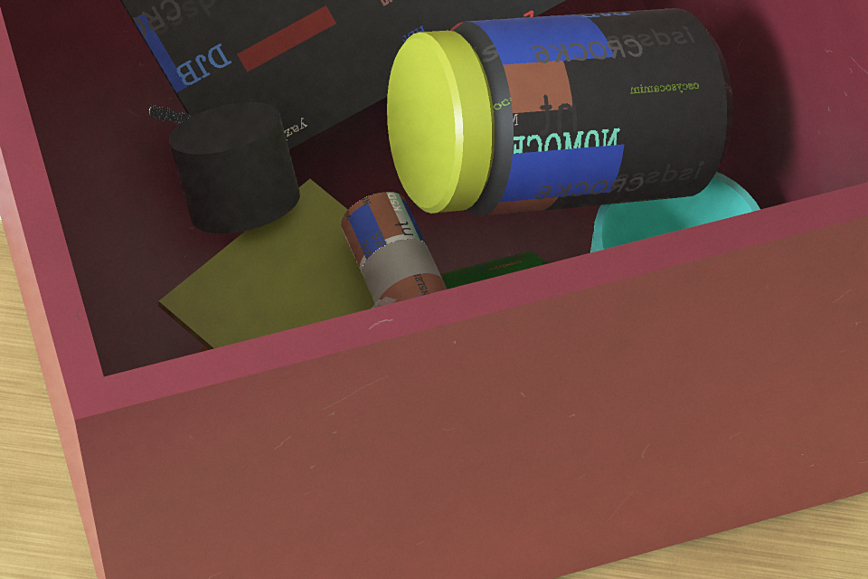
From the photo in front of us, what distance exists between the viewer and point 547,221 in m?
1.10

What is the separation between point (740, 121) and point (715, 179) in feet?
0.17

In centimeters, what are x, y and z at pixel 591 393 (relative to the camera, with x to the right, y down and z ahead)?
(5.3, 3.5, 90.0)

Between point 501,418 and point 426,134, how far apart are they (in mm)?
118

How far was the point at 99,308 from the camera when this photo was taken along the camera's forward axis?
3.538 ft

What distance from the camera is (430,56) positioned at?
3.104ft

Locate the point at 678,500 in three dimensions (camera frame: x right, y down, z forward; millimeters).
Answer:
(91, 78, 1000)

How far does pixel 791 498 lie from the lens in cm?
103.1

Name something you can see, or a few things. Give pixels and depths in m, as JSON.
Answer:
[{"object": "battery", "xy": [391, 248], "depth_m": 0.975}, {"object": "jar", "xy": [559, 111], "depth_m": 0.943}]

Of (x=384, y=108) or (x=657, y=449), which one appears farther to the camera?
(x=384, y=108)

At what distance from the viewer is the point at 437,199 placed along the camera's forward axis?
95.3 cm

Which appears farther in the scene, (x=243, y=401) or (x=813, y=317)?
(x=813, y=317)

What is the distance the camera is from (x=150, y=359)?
1.07 metres

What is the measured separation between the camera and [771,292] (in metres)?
0.88

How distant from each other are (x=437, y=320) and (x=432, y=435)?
0.07 m

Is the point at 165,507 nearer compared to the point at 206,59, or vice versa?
the point at 165,507

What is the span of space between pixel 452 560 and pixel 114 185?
233 millimetres

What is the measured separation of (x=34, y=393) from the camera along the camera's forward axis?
3.492 feet
